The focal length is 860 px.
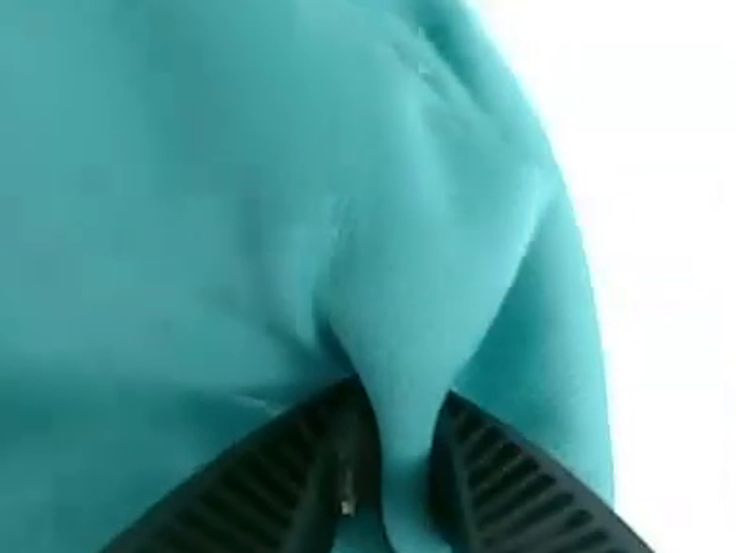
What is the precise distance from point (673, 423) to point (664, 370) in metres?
0.01

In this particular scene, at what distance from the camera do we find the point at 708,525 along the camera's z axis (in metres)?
0.20

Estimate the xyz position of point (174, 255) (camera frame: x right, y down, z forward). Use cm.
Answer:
(-3.3, -0.4, 14.9)

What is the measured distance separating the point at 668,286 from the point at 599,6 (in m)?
0.06

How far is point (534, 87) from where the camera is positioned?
0.614 ft

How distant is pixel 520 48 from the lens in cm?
18.6

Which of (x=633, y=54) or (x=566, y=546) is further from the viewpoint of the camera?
(x=633, y=54)

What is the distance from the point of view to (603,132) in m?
0.19

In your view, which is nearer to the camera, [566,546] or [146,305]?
[566,546]

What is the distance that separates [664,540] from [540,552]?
125mm

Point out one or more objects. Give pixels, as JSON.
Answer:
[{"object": "teal shirt", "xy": [151, 171]}]

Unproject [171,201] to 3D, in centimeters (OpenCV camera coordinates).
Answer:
(-3.3, -1.3, 14.9)

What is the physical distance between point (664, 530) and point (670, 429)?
0.084 ft

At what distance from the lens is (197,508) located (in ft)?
0.34

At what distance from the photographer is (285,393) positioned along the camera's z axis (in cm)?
15.3

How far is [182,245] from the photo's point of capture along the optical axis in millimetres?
149

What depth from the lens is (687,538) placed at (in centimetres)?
20.3
